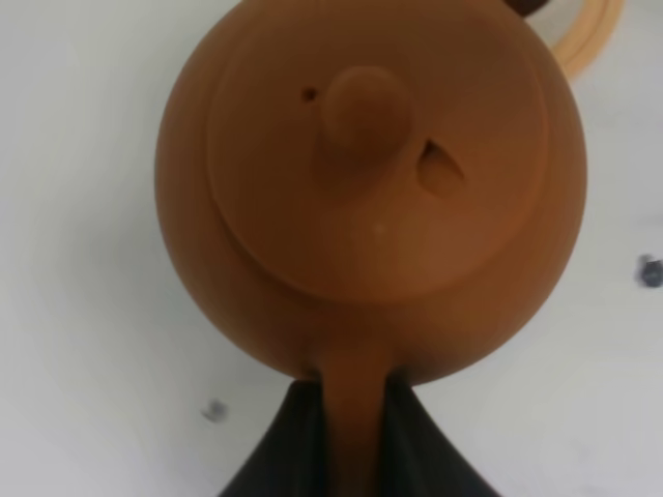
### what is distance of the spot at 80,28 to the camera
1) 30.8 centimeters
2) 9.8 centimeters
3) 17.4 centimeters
1

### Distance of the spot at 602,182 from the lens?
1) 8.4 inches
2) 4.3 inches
1

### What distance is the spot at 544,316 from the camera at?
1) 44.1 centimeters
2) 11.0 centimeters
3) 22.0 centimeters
3

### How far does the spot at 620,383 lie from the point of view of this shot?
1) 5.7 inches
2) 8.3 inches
2

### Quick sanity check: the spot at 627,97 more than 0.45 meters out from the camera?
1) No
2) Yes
1

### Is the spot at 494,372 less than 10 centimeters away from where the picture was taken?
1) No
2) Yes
1

